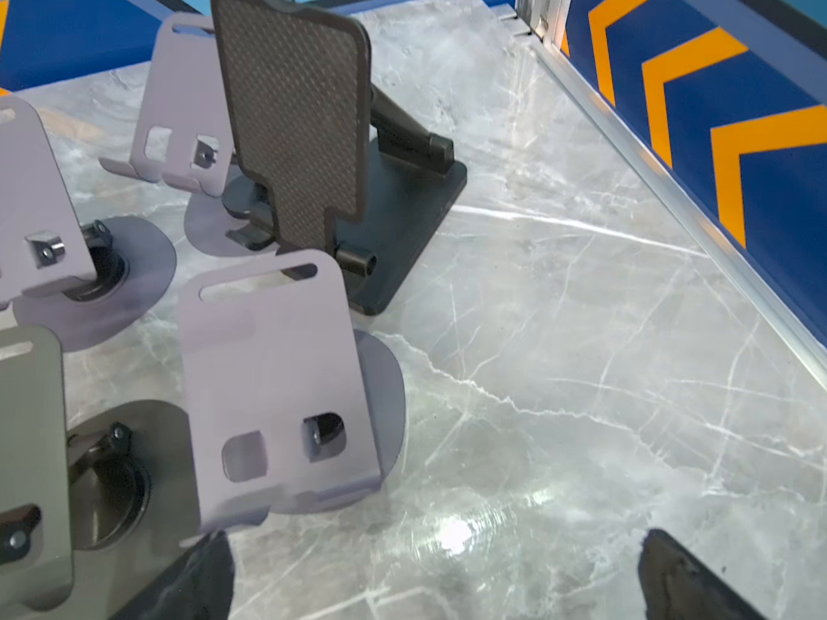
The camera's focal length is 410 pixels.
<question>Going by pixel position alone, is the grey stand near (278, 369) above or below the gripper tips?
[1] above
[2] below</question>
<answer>1</answer>
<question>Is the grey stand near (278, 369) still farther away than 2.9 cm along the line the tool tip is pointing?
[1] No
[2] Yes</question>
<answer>2</answer>
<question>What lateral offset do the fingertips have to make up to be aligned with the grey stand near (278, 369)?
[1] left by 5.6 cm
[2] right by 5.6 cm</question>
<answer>1</answer>
